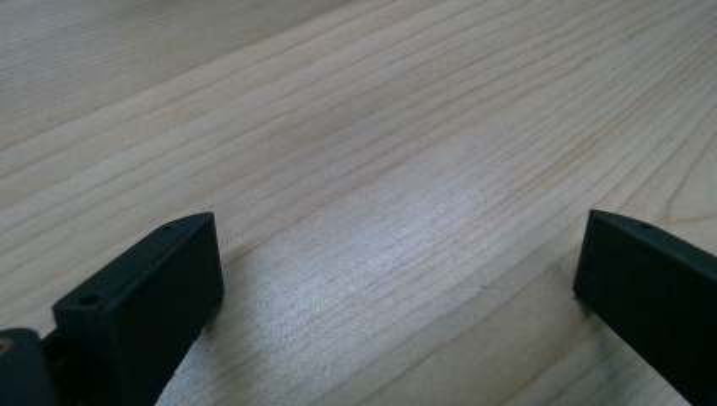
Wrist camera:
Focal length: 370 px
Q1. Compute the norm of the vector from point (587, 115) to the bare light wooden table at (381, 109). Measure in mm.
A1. 78 millimeters

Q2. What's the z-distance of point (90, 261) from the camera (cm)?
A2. 11.8 centimeters

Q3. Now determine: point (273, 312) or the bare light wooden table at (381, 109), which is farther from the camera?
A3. the bare light wooden table at (381, 109)

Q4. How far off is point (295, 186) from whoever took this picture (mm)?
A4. 129 millimeters

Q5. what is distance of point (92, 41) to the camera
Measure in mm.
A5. 169 millimeters

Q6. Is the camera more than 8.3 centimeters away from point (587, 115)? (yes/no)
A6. yes

